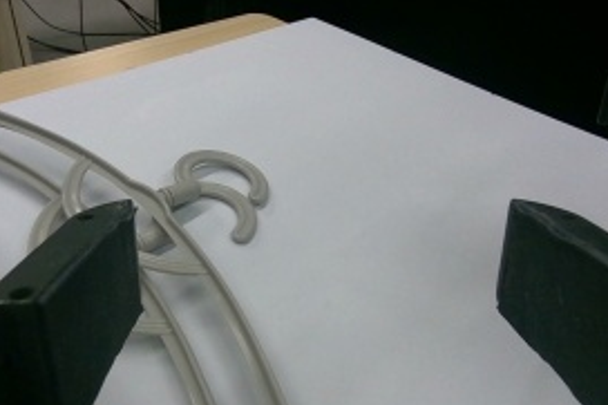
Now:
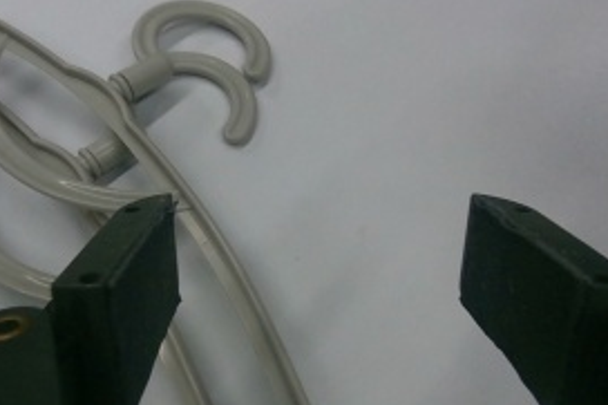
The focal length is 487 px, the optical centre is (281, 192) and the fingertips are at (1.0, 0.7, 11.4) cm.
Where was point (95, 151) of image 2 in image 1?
[143, 235]
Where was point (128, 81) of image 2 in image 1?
[171, 193]
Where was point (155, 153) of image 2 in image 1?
[187, 238]
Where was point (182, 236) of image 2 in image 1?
[201, 295]
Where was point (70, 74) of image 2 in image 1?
[131, 186]
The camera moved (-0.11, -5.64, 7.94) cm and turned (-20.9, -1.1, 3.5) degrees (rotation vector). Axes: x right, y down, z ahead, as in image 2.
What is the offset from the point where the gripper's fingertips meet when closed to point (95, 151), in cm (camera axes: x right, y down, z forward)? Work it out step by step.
Match in image 1: (143, 235)
Lens distortion: small
Without the rotation = (143, 235) rotated by (20.9, 1.1, -3.5) degrees = (146, 63)
Shift in y = 63 − 151 = -88 px
Pixels from centre = 63 − 192 = -129 px
Depth = (focal length × move down − pixels from centre × move ahead) ÷ shift = (487 × (-5.64) − (-129) × 7.94) ÷ (-88) = (-2746.68 − (-1024.26)) ÷ (-88) = -1722.42 ÷ (-88) = 19.6 cm
Right of the camera = (x − centre x) × depth ÷ focal length = (95 − 281) × 19.6 ÷ 487 = -7.5 cm
Down from the camera = (y − centre y) × depth ÷ focal length = (151 − 192) × 19.6 ÷ 487 = -1.7 cm
From the fingertips = (right, down, depth) − fingertips = (-7.5, -1.7, 19.6) − (1.0, 0.7, 11.4) = (-8.5, -2.4, 8.2) cm
Would closing now pinch that exact spot? no
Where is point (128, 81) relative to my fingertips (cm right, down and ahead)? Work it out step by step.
Match in image 1: (171, 193)
Lens distortion: small
Without the rotation = (171, 193) rotated by (20.9, 1.1, -3.5) degrees = (168, 15)
Shift in y = 15 − 81 = -66 px
Pixels from centre = 15 − 192 = -177 px
Depth = (focal length × move down − pixels from centre × move ahead) ÷ shift = (487 × (-5.64) − (-177) × 7.94) ÷ (-66) = (-2746.68 − (-1405.38)) ÷ (-66) = -1341.3 ÷ (-66) = 20.3 cm
Right of the camera = (x − centre x) × depth ÷ focal length = (128 − 281) × 20.3 ÷ 487 = -6.4 cm
Down from the camera = (y − centre y) × depth ÷ focal length = (81 − 192) × 20.3 ÷ 487 = -4.6 cm
From the fingertips = (right, down, depth) − fingertips = (-6.4, -4.6, 20.3) − (1.0, 0.7, 11.4) = (-7.4, -5.3, 8.9) cm
Would closing now pinch that exact spot? no
